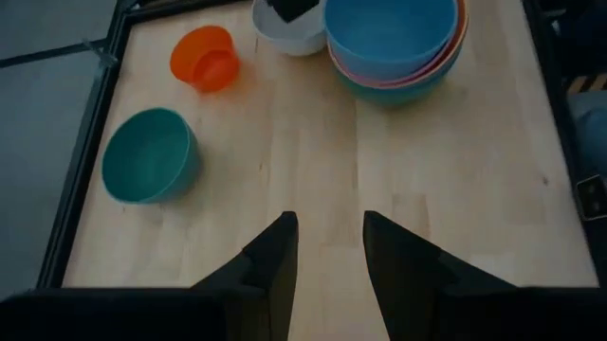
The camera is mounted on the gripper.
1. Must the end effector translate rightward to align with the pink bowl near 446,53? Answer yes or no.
Yes
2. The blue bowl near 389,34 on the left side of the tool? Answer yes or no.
No
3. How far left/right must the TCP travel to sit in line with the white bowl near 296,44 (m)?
0.025 m to the left
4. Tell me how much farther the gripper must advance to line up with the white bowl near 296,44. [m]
0.383 m
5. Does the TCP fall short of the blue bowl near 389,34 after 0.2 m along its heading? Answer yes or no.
Yes
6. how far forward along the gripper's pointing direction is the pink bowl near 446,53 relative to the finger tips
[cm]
26.5 cm
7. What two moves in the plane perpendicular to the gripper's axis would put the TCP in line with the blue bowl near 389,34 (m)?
0.102 m to the right; 0.092 m up
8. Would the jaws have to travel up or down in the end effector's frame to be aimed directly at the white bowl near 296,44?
Up
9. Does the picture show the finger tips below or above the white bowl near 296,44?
Below
